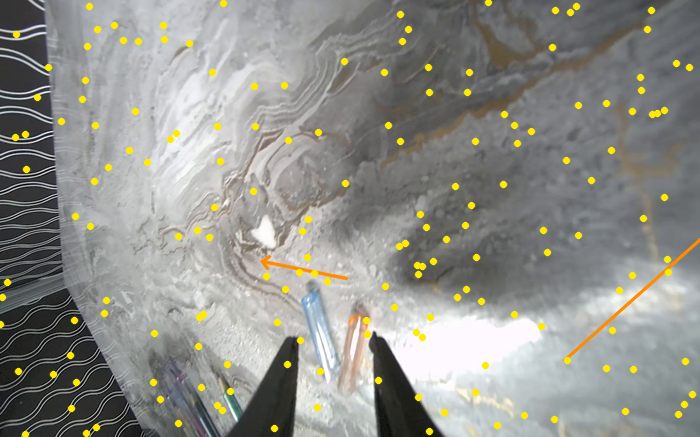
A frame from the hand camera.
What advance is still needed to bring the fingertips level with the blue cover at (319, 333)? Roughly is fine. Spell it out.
Three centimetres

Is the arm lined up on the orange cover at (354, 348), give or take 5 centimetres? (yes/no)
Yes

